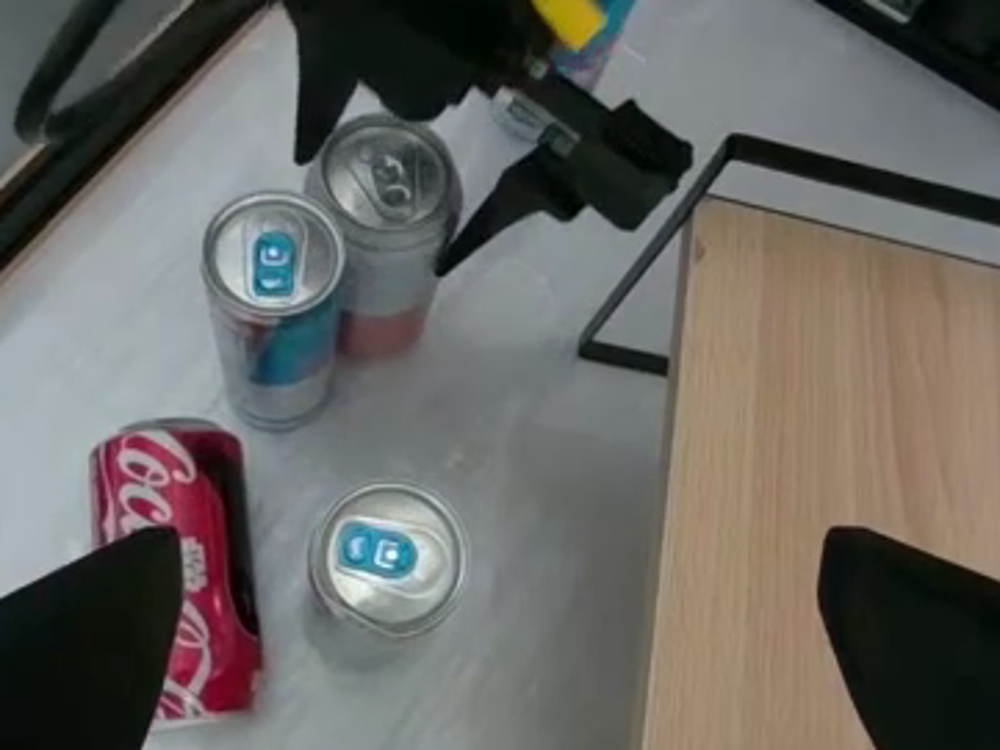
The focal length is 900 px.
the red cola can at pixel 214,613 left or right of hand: Left.
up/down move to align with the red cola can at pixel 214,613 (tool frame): 13.8 cm down.
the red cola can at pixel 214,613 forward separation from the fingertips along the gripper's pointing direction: 20.2 cm.
